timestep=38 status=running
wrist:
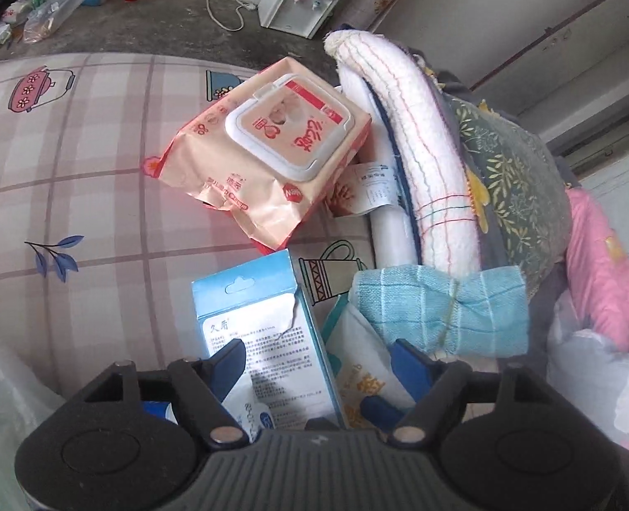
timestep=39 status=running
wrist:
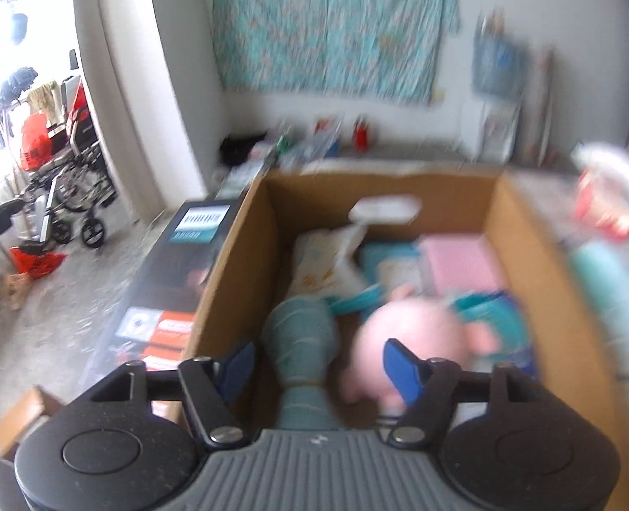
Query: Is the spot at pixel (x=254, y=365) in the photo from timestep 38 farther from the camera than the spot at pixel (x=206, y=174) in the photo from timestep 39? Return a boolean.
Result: false
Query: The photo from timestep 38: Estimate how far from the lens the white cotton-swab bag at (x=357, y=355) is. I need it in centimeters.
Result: roughly 19.0 cm
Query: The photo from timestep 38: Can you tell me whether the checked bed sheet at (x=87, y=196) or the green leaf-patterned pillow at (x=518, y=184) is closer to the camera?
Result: the checked bed sheet
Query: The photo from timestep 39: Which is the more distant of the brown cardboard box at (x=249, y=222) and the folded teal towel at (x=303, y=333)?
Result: the brown cardboard box
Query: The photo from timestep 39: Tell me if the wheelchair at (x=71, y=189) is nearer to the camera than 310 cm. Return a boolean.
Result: true
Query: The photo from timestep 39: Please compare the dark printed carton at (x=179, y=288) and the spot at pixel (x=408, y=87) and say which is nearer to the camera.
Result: the dark printed carton at (x=179, y=288)
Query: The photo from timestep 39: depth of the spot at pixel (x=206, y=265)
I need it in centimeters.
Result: roughly 50.5 cm
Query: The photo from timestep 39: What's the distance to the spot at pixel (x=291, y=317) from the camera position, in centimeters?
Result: roughly 26.9 cm
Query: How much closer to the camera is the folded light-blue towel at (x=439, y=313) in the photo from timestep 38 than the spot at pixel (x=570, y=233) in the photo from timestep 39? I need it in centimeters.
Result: 19.5 cm
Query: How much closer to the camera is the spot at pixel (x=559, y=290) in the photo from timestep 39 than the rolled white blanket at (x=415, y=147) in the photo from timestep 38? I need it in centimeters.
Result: 7.0 cm
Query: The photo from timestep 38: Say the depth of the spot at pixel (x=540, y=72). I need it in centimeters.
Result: roughly 150.5 cm
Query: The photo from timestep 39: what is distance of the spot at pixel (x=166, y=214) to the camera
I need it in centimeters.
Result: roughly 166.1 cm
